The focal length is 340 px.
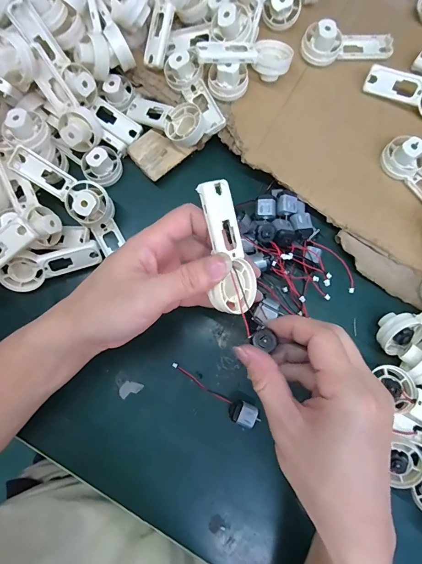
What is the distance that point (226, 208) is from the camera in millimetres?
237

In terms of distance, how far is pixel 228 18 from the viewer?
1.056ft

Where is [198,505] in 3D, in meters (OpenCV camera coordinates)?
(-0.011, 0.202, 0.311)

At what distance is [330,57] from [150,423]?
1.329ft

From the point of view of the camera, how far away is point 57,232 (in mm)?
328

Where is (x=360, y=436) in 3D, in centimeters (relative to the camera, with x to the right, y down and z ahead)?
(8.2, 8.4, 18.7)

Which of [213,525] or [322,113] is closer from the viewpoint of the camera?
[213,525]

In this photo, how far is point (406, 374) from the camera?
11.72 inches

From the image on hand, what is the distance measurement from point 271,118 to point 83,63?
0.636 feet

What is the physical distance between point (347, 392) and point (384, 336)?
0.453 feet

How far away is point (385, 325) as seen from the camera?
306mm

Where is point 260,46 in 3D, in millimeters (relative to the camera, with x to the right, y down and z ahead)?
(49, -232, 338)

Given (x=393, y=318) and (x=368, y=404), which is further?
(x=393, y=318)

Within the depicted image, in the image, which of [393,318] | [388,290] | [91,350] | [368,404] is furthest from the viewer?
[388,290]

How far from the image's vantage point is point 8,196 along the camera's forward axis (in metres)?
0.32

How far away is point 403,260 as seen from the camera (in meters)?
0.33

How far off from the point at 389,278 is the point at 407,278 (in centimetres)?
1.7

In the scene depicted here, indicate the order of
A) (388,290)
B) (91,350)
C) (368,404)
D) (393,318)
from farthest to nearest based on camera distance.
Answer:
(388,290)
(393,318)
(91,350)
(368,404)

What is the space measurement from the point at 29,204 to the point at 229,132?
0.21 meters

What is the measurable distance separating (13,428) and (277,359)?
8.75 inches

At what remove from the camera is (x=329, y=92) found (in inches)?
13.96

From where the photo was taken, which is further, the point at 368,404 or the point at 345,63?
the point at 345,63

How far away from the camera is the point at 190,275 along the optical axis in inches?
8.84
